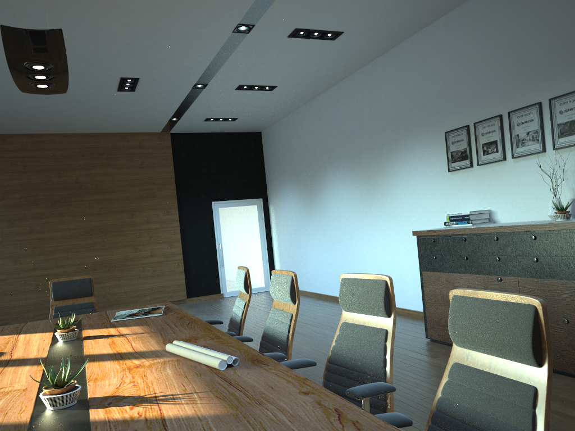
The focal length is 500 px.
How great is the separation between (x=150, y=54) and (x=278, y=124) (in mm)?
4728

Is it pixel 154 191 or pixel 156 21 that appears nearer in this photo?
pixel 156 21

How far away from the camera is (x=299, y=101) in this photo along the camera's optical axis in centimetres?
920

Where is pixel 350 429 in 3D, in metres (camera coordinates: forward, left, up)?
(1.43, -0.18, -0.55)

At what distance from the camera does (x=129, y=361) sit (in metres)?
2.53

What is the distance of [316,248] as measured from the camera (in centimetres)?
953

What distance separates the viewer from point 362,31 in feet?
20.0

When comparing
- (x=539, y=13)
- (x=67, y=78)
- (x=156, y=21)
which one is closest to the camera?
(x=67, y=78)

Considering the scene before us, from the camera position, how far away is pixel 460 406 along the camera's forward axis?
5.46 ft

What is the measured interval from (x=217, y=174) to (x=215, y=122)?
1.39 m

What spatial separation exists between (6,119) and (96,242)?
280 centimetres

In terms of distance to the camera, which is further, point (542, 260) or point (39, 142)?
point (39, 142)

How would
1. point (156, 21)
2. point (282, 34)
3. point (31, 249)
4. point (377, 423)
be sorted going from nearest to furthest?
point (377, 423), point (156, 21), point (282, 34), point (31, 249)

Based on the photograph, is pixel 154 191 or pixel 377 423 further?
pixel 154 191

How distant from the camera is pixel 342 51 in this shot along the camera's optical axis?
6.73 m

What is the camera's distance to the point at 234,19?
5.40 meters

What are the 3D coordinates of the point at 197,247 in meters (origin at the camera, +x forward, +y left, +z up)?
(10.95, 1.98, -0.19)

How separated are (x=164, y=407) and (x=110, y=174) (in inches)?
362

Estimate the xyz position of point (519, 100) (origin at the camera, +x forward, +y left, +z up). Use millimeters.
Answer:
(5007, -2332, 1387)

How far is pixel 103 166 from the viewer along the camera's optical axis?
1013cm

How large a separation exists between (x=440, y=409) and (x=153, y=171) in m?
9.62

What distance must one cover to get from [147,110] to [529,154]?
6.34 metres

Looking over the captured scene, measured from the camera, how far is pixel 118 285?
33.4 feet
